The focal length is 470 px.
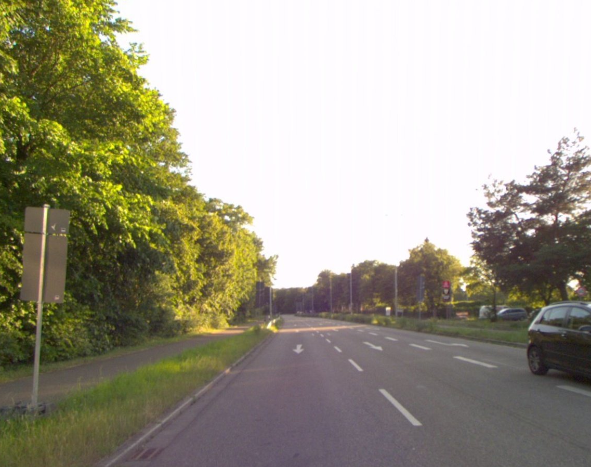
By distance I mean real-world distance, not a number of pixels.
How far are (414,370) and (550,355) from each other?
382cm

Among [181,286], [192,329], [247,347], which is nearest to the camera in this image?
[247,347]

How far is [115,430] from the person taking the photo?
5.79 m

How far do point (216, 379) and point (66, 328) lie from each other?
6.53m

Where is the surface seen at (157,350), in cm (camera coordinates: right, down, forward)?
(-587, 505, 1997)

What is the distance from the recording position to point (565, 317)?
9130mm

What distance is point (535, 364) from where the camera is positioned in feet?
32.2

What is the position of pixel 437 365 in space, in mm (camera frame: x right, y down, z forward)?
(4184, 3842, 13202)

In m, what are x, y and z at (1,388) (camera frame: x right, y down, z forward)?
(-6.26, 3.32, 9.89)

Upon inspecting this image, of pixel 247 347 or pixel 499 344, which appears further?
pixel 247 347

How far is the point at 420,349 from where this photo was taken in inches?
718

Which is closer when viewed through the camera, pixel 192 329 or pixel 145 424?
pixel 145 424

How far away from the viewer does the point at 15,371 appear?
40.9 ft

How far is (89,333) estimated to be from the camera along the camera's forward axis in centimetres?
1690

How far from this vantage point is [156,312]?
2244 cm

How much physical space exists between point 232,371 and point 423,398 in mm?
6339

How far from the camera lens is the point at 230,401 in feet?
29.1

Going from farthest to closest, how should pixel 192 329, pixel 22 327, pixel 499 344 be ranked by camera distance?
pixel 192 329
pixel 499 344
pixel 22 327

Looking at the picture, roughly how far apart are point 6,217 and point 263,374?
7.27 m

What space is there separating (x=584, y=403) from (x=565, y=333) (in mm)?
2174

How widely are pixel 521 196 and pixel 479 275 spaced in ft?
47.5

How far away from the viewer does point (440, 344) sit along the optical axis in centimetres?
2031

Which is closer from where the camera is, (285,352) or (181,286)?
(285,352)
